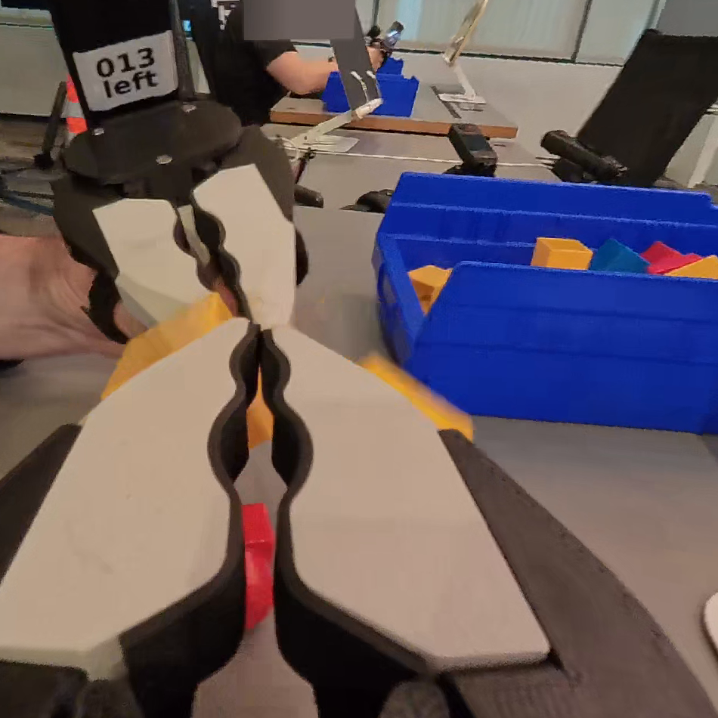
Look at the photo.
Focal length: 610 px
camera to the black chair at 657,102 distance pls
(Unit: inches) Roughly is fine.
51 inches
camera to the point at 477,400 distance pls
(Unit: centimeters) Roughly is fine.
38 centimeters
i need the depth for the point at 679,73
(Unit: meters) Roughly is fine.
1.25 meters
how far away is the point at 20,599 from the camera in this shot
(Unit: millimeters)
63 millimeters
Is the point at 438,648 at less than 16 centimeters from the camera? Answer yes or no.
yes
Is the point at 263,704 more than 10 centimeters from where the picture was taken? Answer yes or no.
yes
